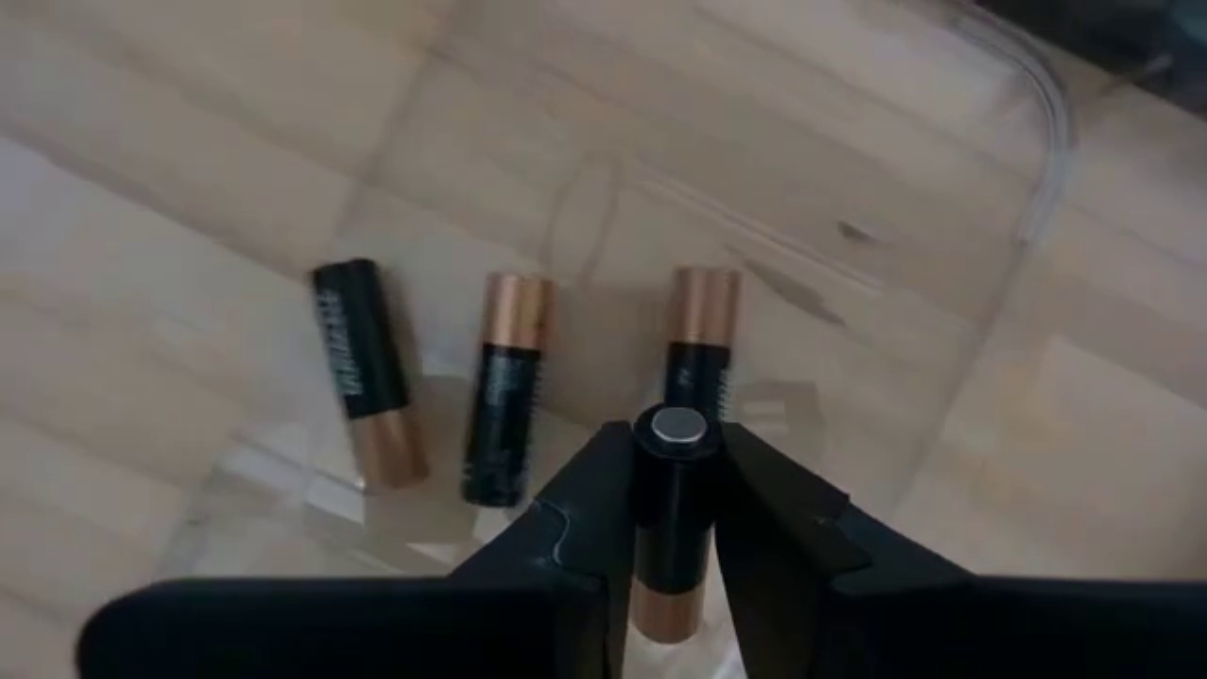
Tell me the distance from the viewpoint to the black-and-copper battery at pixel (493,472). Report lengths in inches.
4.9 in
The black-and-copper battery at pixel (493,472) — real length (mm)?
48 mm
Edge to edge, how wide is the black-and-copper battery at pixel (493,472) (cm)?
1.3 cm
